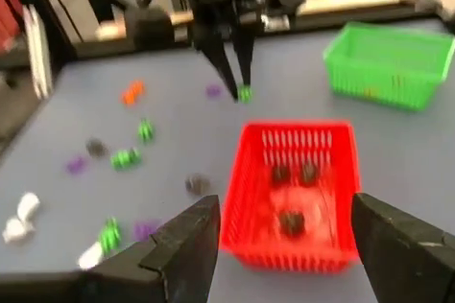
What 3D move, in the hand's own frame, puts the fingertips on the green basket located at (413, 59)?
22.4 centimeters to the right, 3.3 centimeters up and 38.6 centimeters forward, relative to the hand.
